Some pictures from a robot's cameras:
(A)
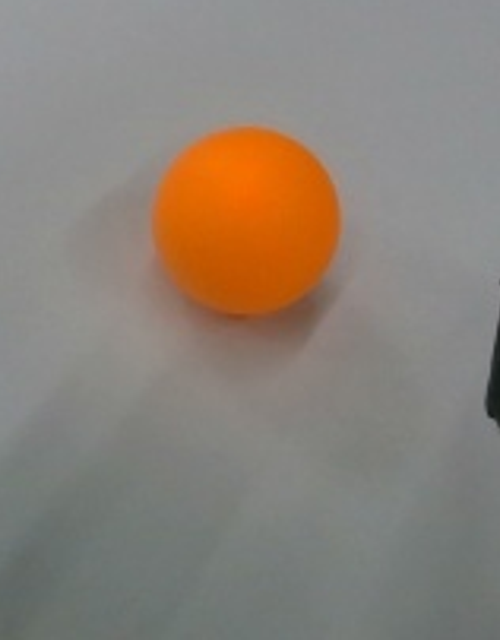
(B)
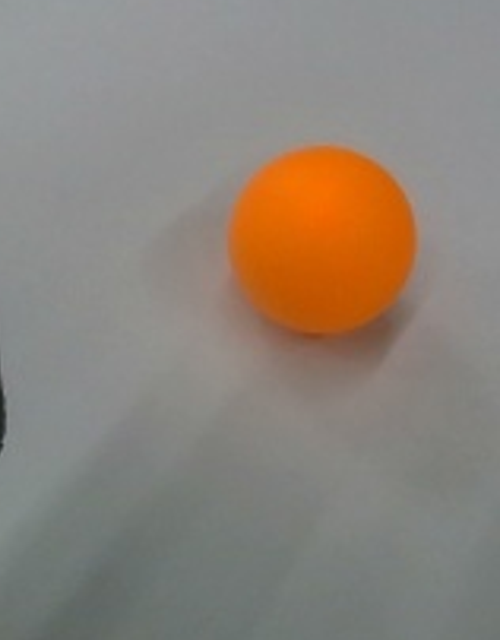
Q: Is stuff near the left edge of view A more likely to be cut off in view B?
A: no
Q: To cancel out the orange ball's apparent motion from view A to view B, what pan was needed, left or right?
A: right
